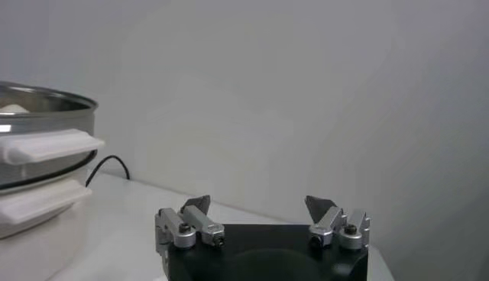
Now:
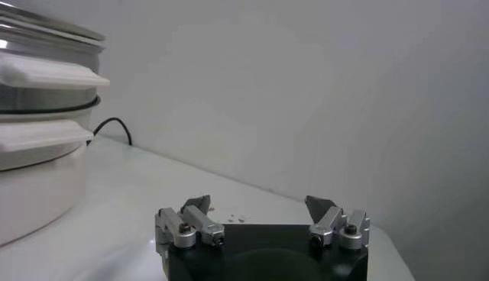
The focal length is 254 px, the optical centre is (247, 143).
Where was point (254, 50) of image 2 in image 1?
[240, 83]
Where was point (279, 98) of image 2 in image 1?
[266, 128]
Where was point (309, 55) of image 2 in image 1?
[291, 86]
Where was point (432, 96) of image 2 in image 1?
[408, 118]
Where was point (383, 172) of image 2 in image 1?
[370, 191]
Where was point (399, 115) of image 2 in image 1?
[380, 137]
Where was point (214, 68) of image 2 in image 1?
[203, 102]
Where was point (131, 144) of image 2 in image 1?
[128, 178]
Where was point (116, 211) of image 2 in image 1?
[118, 253]
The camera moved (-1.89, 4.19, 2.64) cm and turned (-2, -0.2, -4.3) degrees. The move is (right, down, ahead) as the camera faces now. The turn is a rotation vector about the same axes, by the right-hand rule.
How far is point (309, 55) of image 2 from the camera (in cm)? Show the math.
Same point in image 1: (291, 86)
Lens distortion: small
Without the rotation = (291, 86) rotated by (2, 0.2, 4.3) degrees = (297, 80)
Shift in y = 80 - 55 = 25 px
Pixels from centre = 80 - 143 = -63 px
Depth = (focal length * move down - pixels from centre * move ahead) / shift = (254 * 4.19 - (-63) * 2.64) / 25 = (1064.26 - (-166.32)) / 25 = 1230.58 / 25 = 49.2 cm
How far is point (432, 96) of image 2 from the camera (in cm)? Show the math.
Same point in image 1: (408, 118)
Lens distortion: small
Without the rotation = (408, 118) rotated by (2, 0.2, 4.3) degrees = (412, 121)
Shift in y = 121 - 96 = 25 px
Pixels from centre = 121 - 143 = -22 px
Depth = (focal length * move down - pixels from centre * move ahead) / shift = (254 * 4.19 - (-22) * 2.64) / 25 = (1064.26 - (-58.08)) / 25 = 1122.34 / 25 = 44.9 cm
